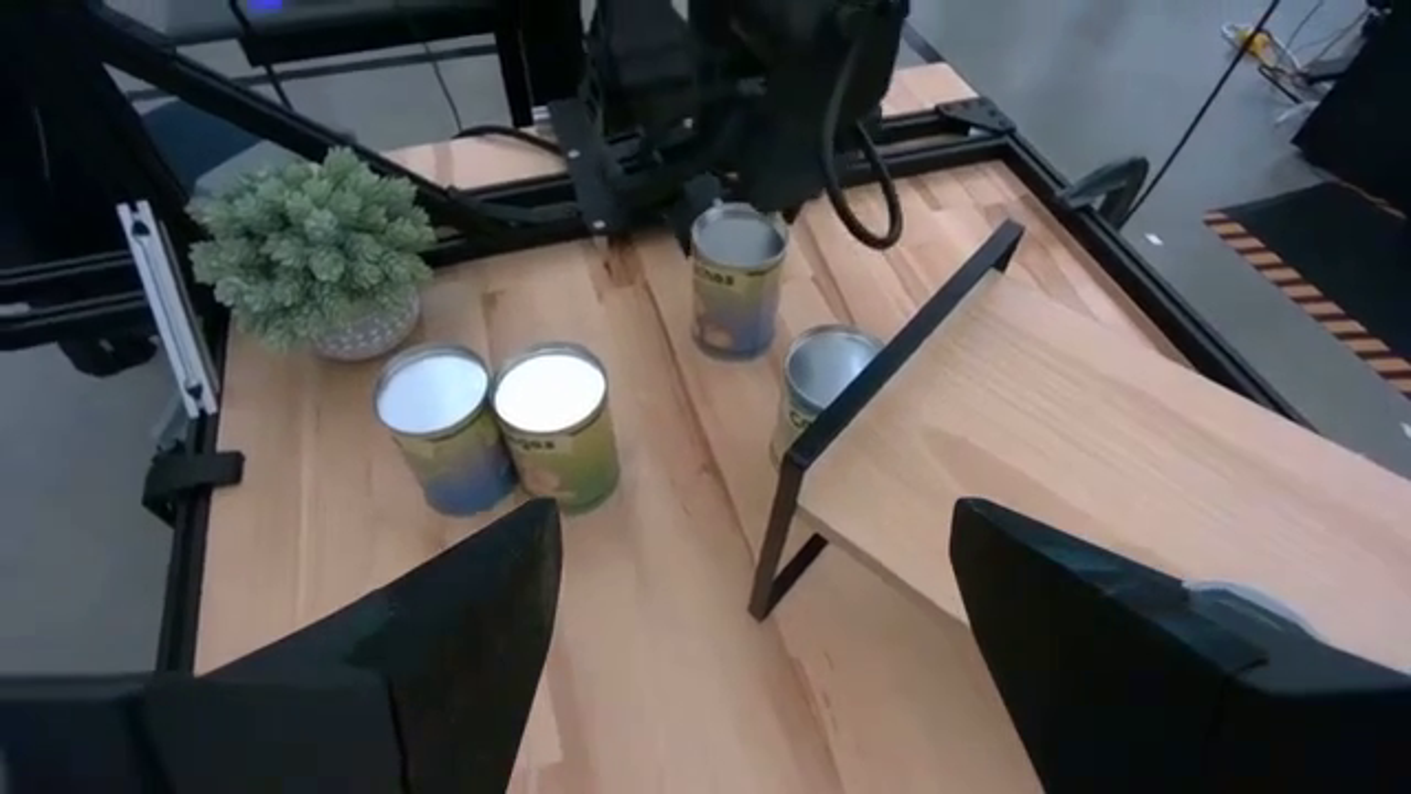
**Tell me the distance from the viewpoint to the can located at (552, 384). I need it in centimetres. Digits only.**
41.5

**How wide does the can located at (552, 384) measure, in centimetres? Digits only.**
6.0

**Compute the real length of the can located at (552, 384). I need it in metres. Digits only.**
0.110

